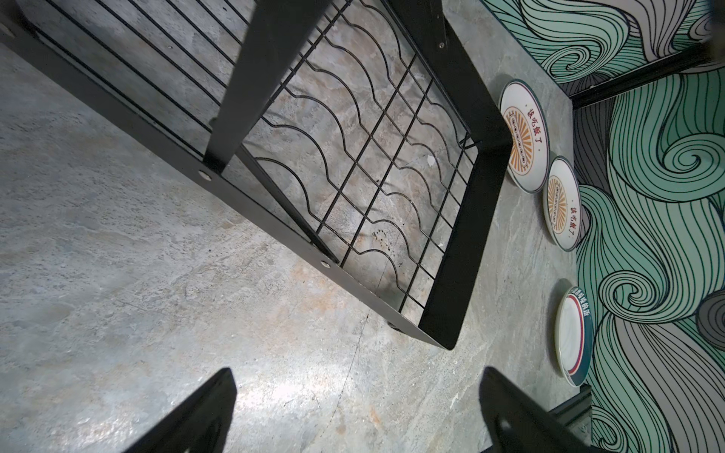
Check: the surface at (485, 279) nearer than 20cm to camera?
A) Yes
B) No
B
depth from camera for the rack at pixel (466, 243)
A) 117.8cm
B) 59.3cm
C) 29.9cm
C
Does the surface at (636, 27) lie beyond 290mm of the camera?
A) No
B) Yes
B
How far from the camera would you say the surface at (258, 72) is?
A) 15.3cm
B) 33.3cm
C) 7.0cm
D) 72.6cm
C
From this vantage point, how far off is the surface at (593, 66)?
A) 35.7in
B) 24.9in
B
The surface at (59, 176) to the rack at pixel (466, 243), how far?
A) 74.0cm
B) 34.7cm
B
